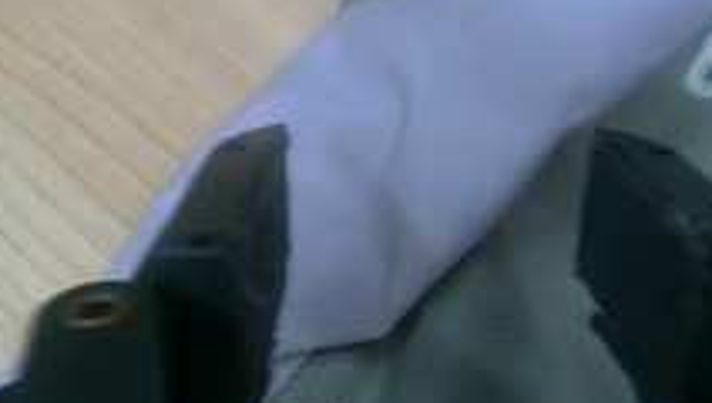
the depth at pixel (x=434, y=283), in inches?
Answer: Estimated at 5.3 in.
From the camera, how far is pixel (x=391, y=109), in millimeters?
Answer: 134 mm, roughly.
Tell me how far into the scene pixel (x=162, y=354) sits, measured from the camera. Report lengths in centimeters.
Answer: Roughly 6.6 cm from the viewpoint.
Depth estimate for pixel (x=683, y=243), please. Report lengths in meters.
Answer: About 0.073 m from the camera.
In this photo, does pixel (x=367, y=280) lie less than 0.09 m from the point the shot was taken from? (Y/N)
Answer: N
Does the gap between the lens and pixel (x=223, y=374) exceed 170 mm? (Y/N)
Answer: N
